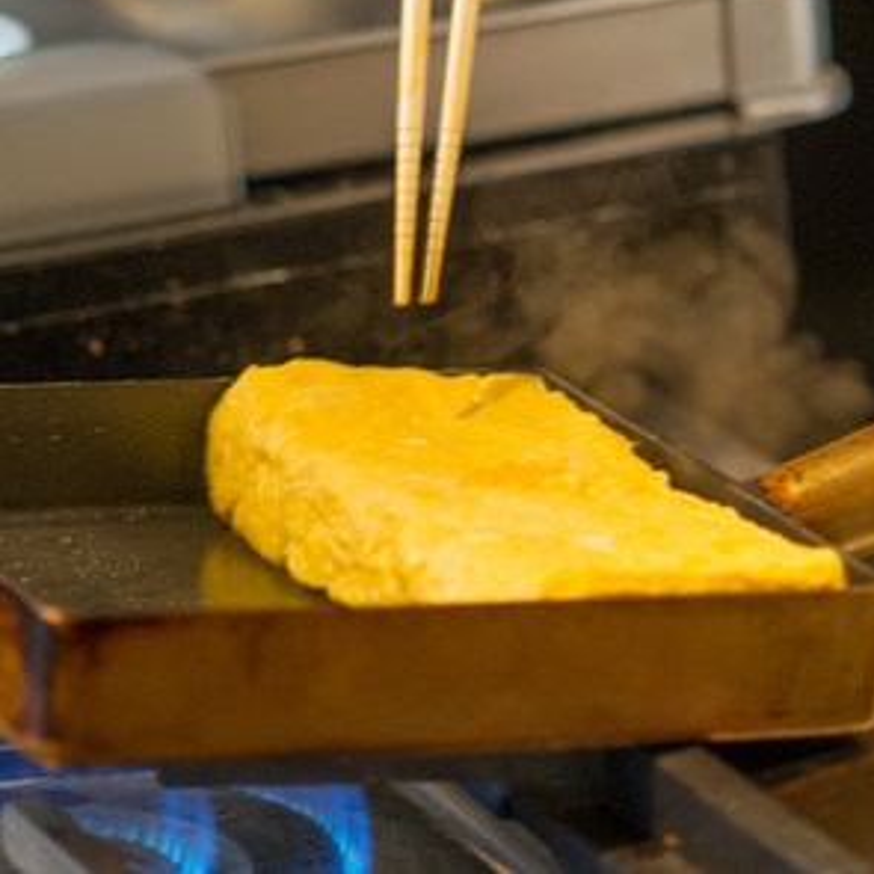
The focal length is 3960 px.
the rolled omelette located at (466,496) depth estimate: 94 cm.
